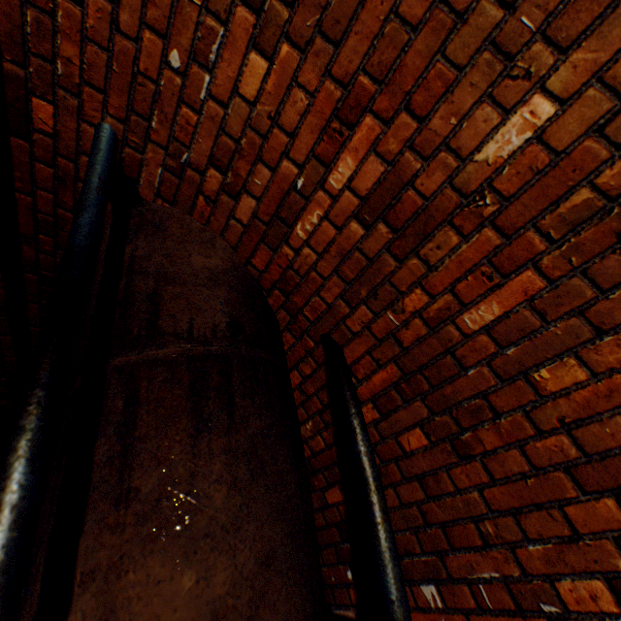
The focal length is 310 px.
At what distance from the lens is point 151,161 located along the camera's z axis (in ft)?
4.73

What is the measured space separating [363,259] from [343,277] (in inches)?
5.3

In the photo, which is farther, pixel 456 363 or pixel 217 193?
pixel 217 193

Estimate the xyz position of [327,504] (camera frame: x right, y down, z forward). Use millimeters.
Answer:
(99, 1124, 1803)

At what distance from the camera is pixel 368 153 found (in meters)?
1.13

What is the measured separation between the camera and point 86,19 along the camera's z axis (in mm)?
1117

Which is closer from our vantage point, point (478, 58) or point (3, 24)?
point (478, 58)

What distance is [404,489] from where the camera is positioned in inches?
55.4

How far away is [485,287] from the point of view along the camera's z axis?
1.06m

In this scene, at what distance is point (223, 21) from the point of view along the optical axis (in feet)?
3.50

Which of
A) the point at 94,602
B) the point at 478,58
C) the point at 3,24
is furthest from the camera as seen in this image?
the point at 3,24

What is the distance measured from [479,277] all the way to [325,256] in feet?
2.05

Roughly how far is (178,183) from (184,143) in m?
0.20

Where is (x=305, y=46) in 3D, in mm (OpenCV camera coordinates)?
(-18, -888, 1043)

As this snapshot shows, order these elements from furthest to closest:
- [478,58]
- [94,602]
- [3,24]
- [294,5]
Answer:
1. [3,24]
2. [294,5]
3. [478,58]
4. [94,602]

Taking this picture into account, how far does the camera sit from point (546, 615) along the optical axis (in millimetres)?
987

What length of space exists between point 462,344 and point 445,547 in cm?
84

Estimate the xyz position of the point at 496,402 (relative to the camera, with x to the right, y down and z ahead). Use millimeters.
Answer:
(659, 325, 1101)

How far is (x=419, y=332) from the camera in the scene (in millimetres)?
1253

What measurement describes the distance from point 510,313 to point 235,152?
1.23 meters

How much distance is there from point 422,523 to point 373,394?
569mm

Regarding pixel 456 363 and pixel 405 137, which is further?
pixel 456 363

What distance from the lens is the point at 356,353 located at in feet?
4.86
